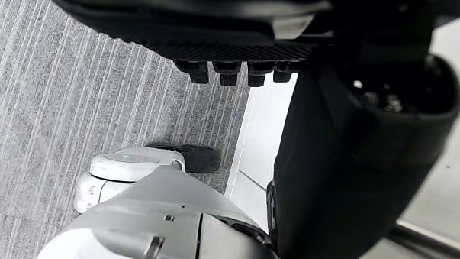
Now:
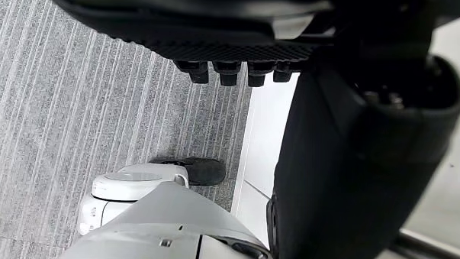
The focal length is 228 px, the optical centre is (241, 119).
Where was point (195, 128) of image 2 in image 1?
[193, 116]
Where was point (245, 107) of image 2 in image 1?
[244, 98]
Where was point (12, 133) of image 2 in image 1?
[7, 108]
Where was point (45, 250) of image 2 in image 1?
[37, 227]
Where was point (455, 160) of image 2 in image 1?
[451, 162]
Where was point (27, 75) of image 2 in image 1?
[24, 50]
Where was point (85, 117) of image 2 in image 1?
[82, 97]
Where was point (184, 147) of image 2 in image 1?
[181, 134]
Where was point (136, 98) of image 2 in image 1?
[134, 82]
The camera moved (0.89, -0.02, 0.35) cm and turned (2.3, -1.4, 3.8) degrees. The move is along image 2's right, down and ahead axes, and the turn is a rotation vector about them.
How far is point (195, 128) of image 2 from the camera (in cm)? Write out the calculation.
Same point in image 1: (193, 116)
Lens distortion: small
With the camera's turn undone = (193, 116) rotated by (-2.3, 1.4, -3.8) degrees = (199, 128)
Disparity in x = 199 − 195 = 4 px, too small to triangulate
Depth by eye ≈ 58.9 cm
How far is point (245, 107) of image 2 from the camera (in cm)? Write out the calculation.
Same point in image 1: (244, 98)
Lens distortion: small
With the camera's turn undone = (244, 98) rotated by (-2.3, 1.4, -3.8) degrees = (248, 107)
Disparity in x = 248 − 245 = 3 px, too small to triangulate
Depth by eye ≈ 61.3 cm
